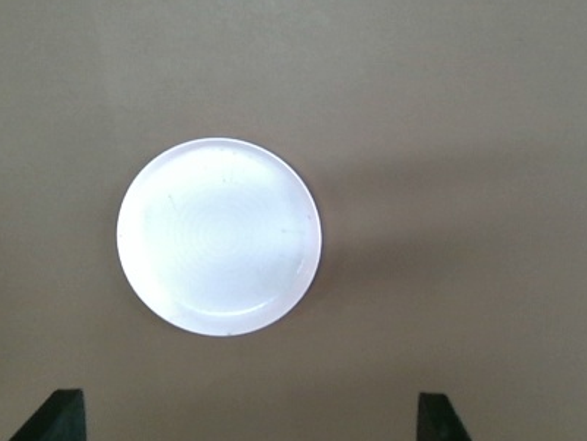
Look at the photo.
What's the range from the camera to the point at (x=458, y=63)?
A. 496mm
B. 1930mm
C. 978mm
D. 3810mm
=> A
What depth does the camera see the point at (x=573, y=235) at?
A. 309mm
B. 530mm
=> B
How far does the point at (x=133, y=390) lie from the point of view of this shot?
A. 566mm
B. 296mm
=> A
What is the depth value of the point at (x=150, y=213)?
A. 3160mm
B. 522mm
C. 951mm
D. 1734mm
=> B
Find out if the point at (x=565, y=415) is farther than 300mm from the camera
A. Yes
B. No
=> A
